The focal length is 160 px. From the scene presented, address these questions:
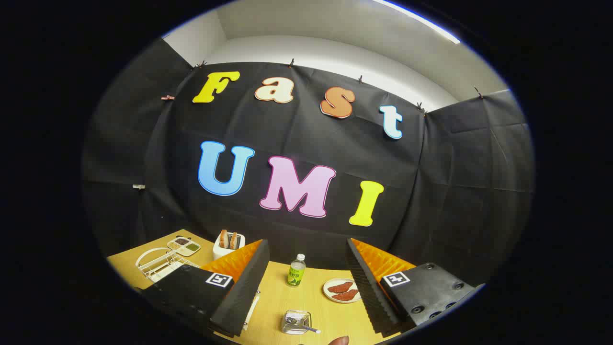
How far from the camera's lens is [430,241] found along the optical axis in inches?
27.06

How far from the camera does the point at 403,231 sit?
0.904 metres

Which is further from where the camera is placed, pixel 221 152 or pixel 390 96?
pixel 390 96

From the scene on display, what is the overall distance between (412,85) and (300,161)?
1292mm

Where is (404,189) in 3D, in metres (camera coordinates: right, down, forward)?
(0.623, 0.079, 0.913)

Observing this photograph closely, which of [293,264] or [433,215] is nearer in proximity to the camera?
[293,264]

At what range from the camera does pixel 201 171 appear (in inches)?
29.51

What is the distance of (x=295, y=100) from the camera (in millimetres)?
816

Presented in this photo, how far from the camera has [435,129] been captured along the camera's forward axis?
32.94 inches

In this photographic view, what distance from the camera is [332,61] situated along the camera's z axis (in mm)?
860

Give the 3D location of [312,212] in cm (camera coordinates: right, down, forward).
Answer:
(0.7, 21.3, 83.5)

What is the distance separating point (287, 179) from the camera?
81.7 cm

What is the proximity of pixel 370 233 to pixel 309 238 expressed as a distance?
15.33 inches

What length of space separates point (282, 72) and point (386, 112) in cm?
75.9

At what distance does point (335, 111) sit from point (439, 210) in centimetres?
95.4

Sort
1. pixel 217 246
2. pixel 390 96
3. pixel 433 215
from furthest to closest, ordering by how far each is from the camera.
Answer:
pixel 390 96 → pixel 433 215 → pixel 217 246

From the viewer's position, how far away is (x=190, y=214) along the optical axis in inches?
29.66
